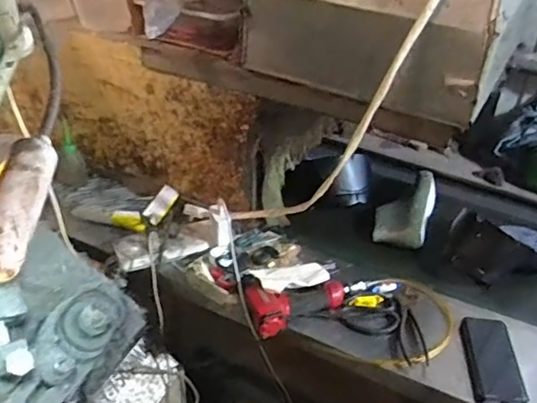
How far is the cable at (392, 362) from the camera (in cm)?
104.7
